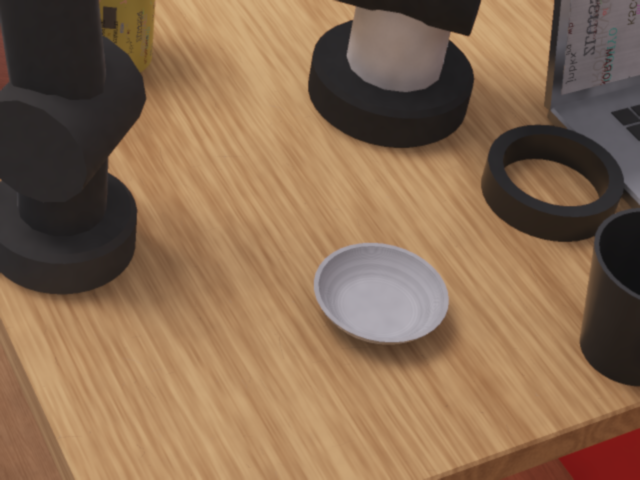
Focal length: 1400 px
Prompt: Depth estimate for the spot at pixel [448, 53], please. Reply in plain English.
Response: Close to 1047 mm.

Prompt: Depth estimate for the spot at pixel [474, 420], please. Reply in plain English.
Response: Close to 840 mm.

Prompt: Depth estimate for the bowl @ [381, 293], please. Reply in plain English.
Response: Close to 901 mm.

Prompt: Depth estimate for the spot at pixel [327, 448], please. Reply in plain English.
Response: Close to 810 mm.

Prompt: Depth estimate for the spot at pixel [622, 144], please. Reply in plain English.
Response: Close to 1033 mm.

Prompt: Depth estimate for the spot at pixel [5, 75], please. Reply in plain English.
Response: Close to 953 mm.

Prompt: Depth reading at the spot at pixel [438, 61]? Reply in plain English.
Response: I'd estimate 1004 mm.

